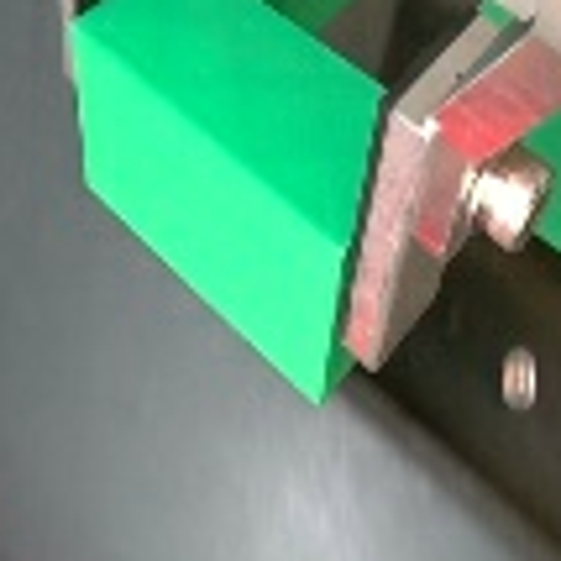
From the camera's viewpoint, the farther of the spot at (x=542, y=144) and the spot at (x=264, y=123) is the spot at (x=542, y=144).
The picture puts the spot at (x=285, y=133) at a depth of 14.7 cm.
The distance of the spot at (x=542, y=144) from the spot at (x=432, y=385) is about 9.9 cm.
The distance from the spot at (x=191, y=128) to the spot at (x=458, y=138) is 5.2 cm.
